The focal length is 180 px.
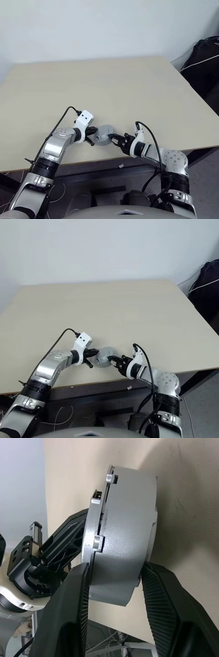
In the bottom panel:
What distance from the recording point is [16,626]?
191mm

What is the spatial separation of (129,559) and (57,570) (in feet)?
0.284

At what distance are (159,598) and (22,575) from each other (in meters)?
0.115

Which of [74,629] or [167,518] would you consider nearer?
[74,629]

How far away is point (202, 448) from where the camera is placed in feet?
0.362

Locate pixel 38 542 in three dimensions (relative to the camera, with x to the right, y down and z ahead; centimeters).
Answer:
(-6.9, -0.5, 17.1)

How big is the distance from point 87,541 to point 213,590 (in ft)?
0.251

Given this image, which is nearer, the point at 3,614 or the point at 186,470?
the point at 186,470

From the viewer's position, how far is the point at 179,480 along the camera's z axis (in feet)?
0.409

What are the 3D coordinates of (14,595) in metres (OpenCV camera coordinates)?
(-0.079, 0.040, 0.144)

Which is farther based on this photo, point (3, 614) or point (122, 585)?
point (3, 614)

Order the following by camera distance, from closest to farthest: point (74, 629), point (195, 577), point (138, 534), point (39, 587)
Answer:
point (74, 629)
point (138, 534)
point (195, 577)
point (39, 587)

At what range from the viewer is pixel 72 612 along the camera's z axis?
0.059 metres

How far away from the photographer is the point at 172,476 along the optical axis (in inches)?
5.10

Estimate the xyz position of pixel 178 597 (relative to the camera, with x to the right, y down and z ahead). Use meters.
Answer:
(0.025, 0.018, 0.068)

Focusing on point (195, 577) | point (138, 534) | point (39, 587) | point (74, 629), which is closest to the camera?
point (74, 629)

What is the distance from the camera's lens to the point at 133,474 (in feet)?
0.323

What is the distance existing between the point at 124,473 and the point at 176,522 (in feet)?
0.171

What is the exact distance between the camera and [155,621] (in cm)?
7.8

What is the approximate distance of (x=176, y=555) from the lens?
0.127m

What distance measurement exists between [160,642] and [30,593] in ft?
0.393

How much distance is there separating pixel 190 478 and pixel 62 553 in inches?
4.11

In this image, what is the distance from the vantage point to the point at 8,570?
0.477 ft
